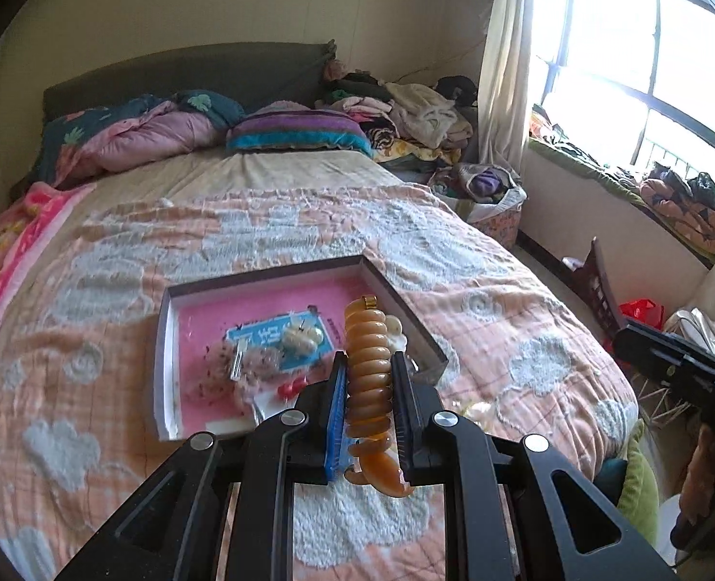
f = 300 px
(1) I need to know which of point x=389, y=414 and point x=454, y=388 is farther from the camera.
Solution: point x=454, y=388
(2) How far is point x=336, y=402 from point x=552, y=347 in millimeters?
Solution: 437
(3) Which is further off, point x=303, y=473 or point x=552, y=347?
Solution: point x=552, y=347
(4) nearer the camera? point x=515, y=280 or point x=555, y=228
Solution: point x=515, y=280
